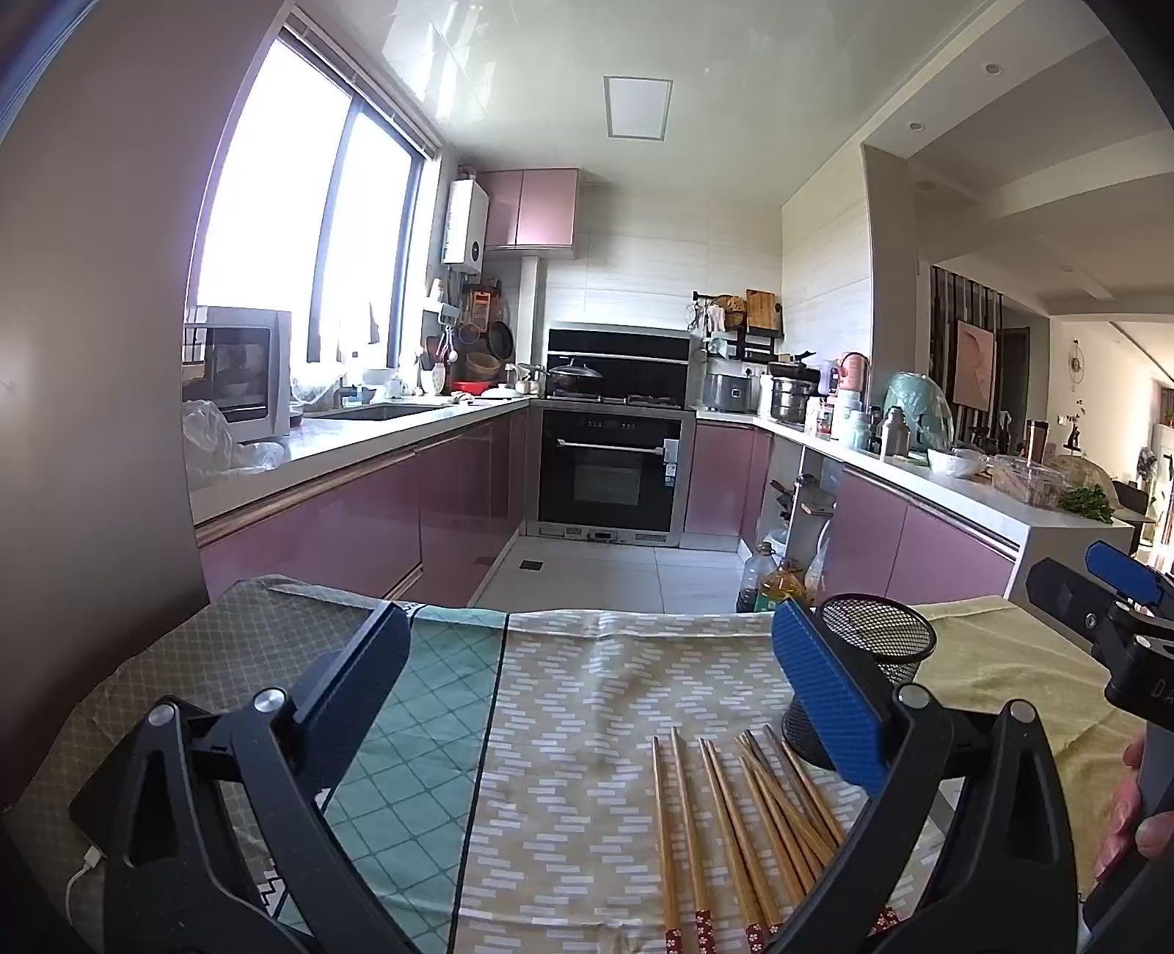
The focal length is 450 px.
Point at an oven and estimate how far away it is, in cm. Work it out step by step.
Position in the image: (613, 468)
Edges: (538, 466), (687, 479)
Span in pixels = √((687 − 538)² + (479 − 466)²) = 150 px
True span ≈ 80.6 cm
Distance = focal length × true span ÷ span in pixels = 450 × 80.6 ÷ 150 = 241.8 cm
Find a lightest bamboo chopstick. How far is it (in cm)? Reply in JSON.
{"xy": [695, 856], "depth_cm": 16.4}
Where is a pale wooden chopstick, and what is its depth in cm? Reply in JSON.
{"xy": [784, 750], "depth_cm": 24.1}
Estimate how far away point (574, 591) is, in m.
1.943
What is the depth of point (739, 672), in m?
0.332
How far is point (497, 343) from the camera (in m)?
2.719
